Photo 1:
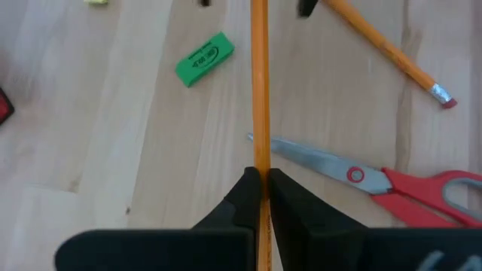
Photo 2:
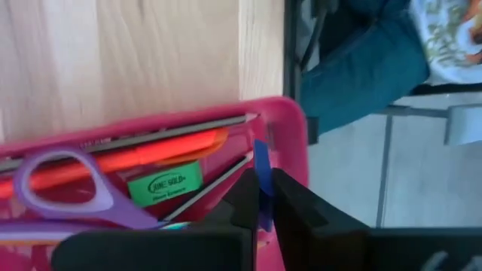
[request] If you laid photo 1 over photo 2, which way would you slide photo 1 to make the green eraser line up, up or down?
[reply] down
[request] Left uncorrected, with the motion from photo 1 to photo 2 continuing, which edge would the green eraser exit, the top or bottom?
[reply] bottom
